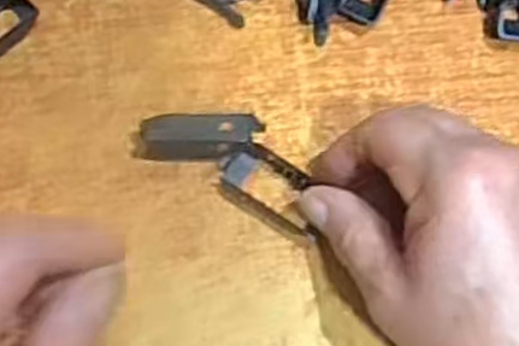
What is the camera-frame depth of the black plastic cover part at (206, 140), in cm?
34.1
